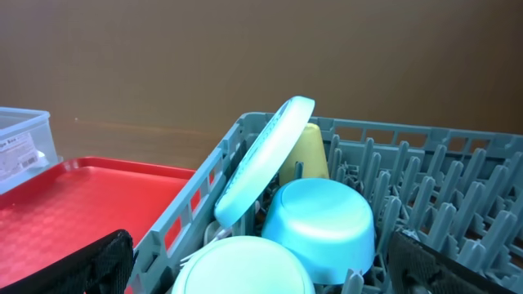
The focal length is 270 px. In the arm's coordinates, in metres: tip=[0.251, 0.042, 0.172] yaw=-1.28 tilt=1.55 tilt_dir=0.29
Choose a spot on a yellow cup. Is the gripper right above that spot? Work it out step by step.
Yellow cup: at (310, 151)
Where the gripper would land: below the picture
Gap right in the picture ≈ 0.071 m
Gap up in the picture ≈ 0.247 m
Picture right, in the arm's axes = (cos(yaw), sin(yaw)) = (cos(-1.28), sin(-1.28)) = (0.287, -0.958)
Picture up, in the arm's axes = (-sin(yaw), cos(yaw)) = (0.958, 0.287)
Move = gap right × picture right + gap up × picture up = 0.071 × (0.287, -0.958) + 0.247 × (0.958, 0.287) = (0.257, 0.003) m
Target = tip + move = (0.251, 0.042) + (0.257, 0.003) = (0.508, 0.045) m
Distance to move = √(0.257² + 0.003²) = 0.257 m
Lined up (within 0.02 m)? 0.257 ≥ 0.02, so no
